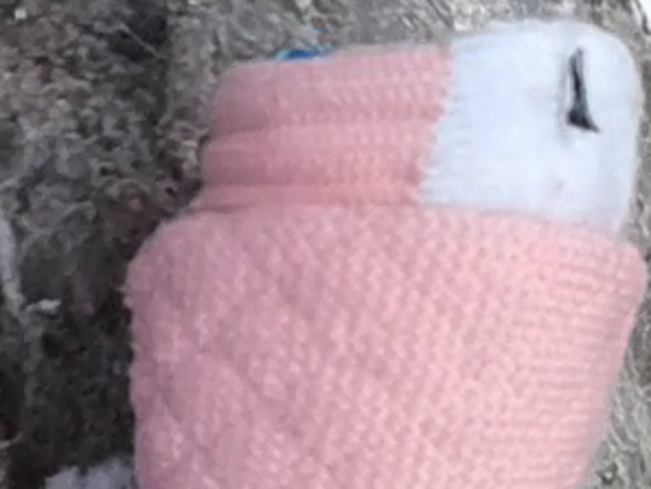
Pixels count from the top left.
i need the depth for the spot at (53, 408)
[m] 0.120 m
What distance separates the spot at (509, 391) from the camera in m? 0.060 m
The spot at (136, 60) is how far from the camera in m? 0.125 m
Which is farther away in this picture, the spot at (318, 297) or the spot at (110, 143)? The spot at (110, 143)
In this picture, how far from the camera is the spot at (231, 31) in m? 0.128 m
Estimate depth: the spot at (7, 384). [m] 0.119 m
